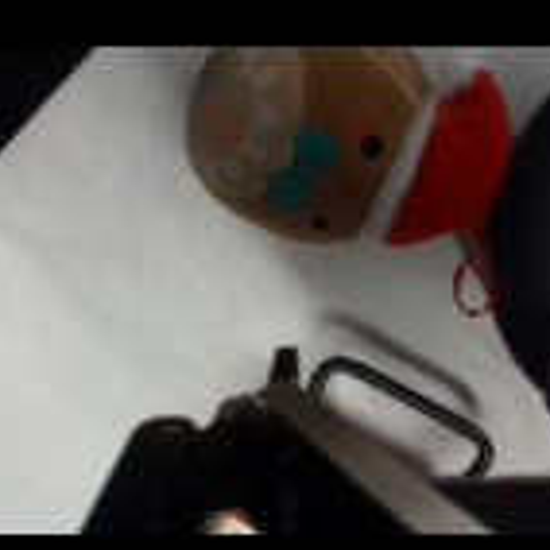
Query: For pixel [257, 230] and pixel [207, 458], how much farther from the camera is the first?
Result: 165 millimeters
Query: Taking pixel [152, 222] as the closer one, how much farther is pixel [60, 400]?
Result: 43 millimeters
Query: How far away does pixel [29, 261] sit from the point where this was shot?
Result: 304 millimeters
Query: What's the depth to pixel [385, 412]?
Result: 276 millimeters
Query: What's the z-distance of pixel [98, 420] from the camera?
Result: 321 millimeters
Query: Estimate how far pixel [60, 400] lies from pixel [29, 261] in the physical scene.
Result: 94 millimeters
